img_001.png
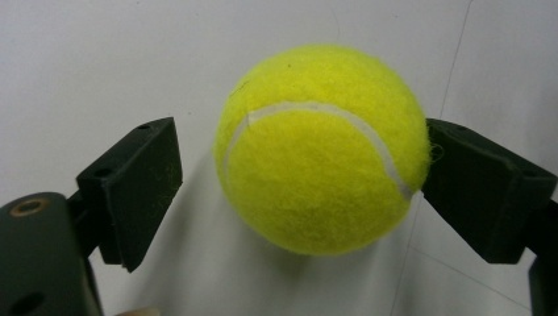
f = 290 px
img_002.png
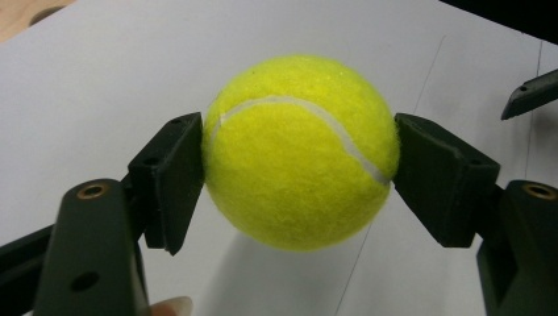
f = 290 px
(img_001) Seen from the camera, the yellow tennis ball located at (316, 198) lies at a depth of 0.068 m.
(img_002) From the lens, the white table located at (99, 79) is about 0.212 m away.
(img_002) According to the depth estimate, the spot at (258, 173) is 0.090 m from the camera.
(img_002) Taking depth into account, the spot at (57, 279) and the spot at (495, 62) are 0.362 m apart.
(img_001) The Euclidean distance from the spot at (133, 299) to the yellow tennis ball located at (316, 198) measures 0.078 m.
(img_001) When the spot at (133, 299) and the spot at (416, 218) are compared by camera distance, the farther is the spot at (416, 218).
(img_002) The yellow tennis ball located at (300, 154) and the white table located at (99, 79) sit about 0.198 m from each other.
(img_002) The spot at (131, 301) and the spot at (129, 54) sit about 0.231 m from each other.
